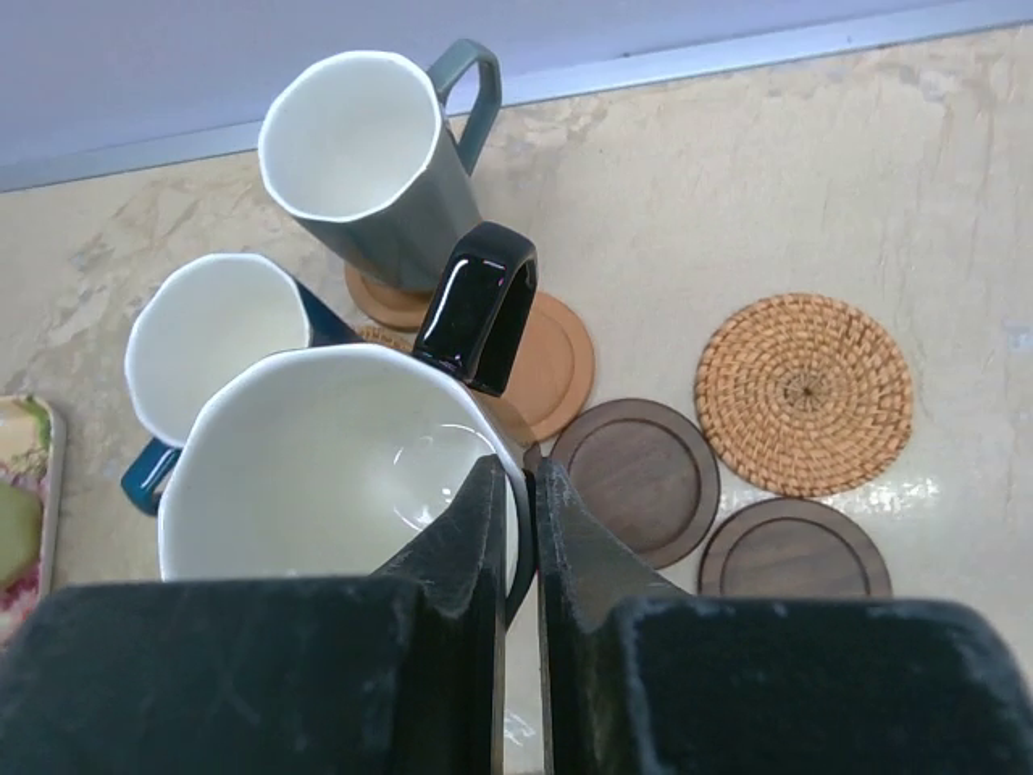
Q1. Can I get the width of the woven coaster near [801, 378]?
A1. 4.2 in

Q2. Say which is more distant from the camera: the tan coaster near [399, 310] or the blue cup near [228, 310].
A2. the tan coaster

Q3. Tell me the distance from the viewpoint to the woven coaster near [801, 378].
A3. 12.9 in

